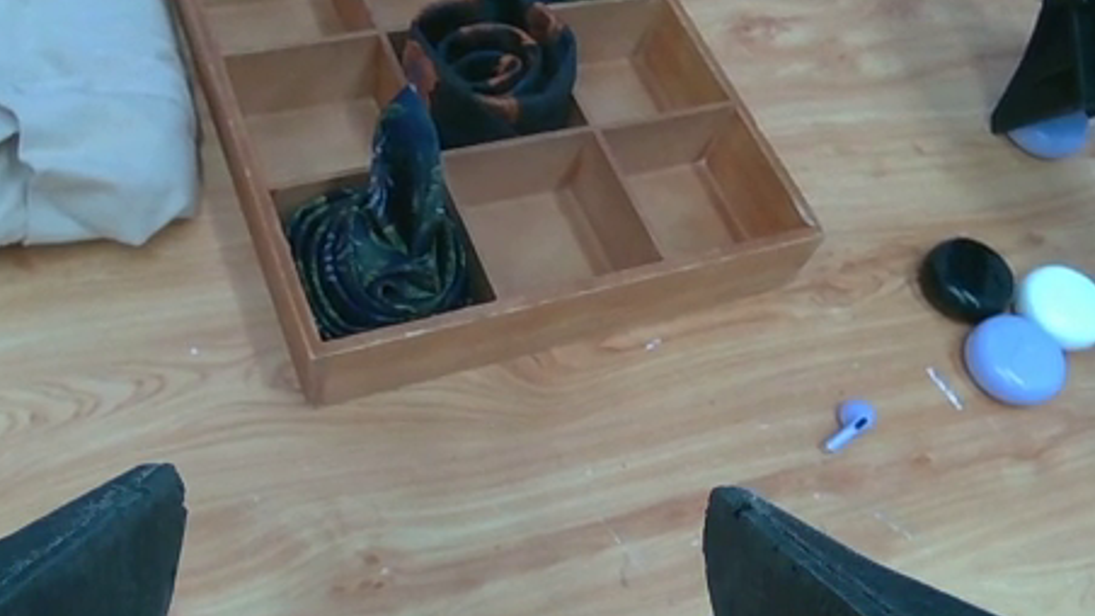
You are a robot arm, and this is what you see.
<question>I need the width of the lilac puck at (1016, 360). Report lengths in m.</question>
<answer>approx. 0.050 m</answer>
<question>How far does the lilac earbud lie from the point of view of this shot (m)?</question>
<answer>approx. 0.458 m</answer>
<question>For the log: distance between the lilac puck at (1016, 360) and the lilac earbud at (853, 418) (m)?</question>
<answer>approx. 0.097 m</answer>
